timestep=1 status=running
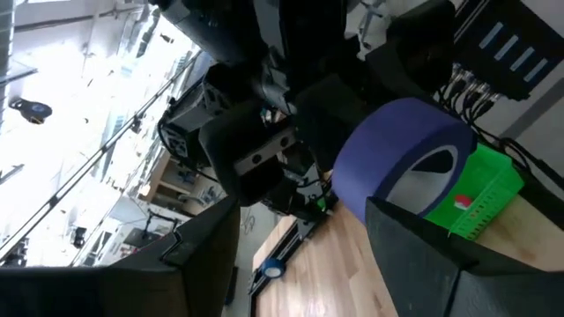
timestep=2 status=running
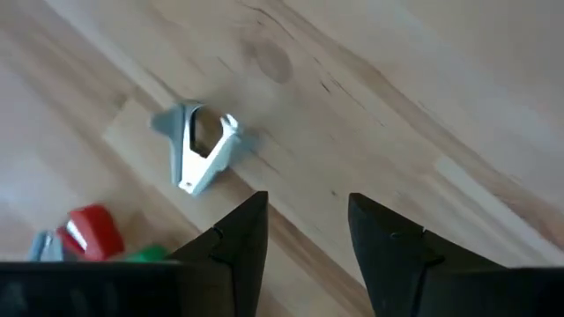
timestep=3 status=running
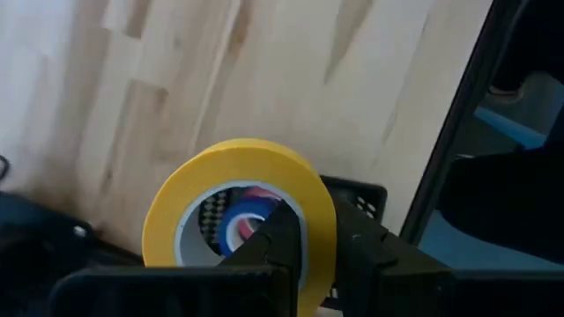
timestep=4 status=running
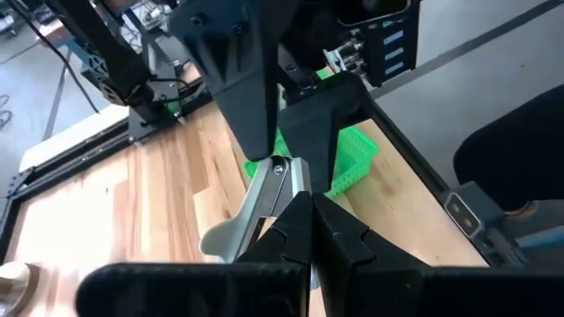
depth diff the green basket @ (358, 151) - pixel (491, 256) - 0.08 m
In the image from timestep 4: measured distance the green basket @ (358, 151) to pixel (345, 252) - 0.33 m
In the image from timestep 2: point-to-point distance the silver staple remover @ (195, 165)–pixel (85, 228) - 0.09 m
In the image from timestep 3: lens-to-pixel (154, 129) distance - 0.30 m
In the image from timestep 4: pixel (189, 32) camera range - 0.14 m
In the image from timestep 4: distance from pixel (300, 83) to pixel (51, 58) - 4.70 m
